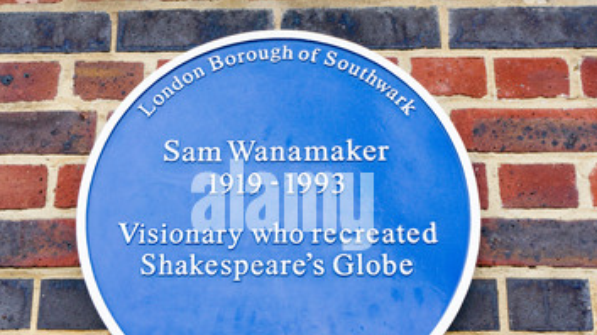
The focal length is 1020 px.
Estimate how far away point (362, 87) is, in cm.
136.1
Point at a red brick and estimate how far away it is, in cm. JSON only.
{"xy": [536, 129], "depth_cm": 136.0}
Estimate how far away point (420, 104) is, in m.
1.350
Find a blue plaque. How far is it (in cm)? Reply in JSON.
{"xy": [278, 224], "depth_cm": 132.1}
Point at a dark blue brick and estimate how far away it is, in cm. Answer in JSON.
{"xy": [530, 27], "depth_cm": 139.6}
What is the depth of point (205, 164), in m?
1.342
